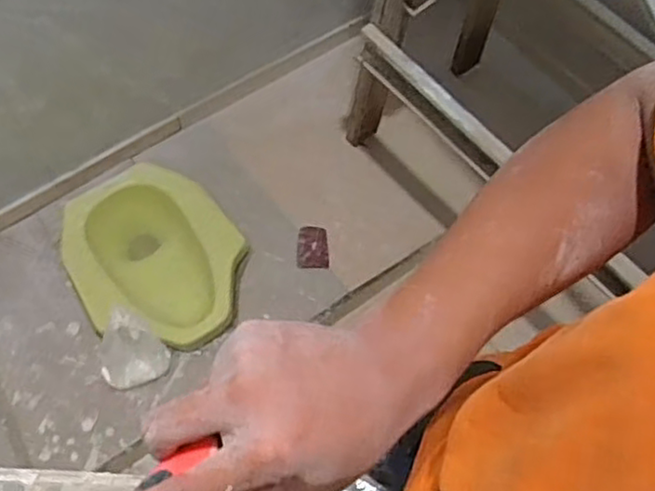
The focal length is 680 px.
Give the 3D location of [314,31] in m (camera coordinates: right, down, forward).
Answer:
(-0.032, -0.510, 1.619)

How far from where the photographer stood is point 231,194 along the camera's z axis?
160.9 centimetres

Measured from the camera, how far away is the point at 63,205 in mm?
1556

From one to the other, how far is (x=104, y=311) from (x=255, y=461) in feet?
3.928

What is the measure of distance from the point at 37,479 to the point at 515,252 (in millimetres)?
280

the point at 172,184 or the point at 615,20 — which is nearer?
the point at 615,20

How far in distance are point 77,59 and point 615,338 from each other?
4.150 ft

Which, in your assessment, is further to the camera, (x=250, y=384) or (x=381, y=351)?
(x=381, y=351)

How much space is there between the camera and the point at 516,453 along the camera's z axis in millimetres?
378

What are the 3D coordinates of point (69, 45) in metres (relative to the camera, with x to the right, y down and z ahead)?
(-0.495, -0.385, 1.295)

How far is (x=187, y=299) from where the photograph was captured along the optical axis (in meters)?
1.426

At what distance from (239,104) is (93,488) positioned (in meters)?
1.291

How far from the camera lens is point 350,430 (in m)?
0.317

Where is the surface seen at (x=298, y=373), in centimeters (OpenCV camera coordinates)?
(-1.3, 5.8, 31.1)

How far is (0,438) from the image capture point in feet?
4.121

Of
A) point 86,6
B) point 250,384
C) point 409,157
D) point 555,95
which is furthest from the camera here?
point 555,95

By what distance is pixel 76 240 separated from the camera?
1.428 metres

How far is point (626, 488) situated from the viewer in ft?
0.936

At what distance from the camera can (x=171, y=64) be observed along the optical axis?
1.461m

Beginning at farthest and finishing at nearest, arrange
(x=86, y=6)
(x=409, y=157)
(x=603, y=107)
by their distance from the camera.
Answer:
(x=409, y=157), (x=86, y=6), (x=603, y=107)

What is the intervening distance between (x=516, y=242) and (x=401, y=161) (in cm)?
128.7

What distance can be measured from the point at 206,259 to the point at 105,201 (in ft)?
1.006
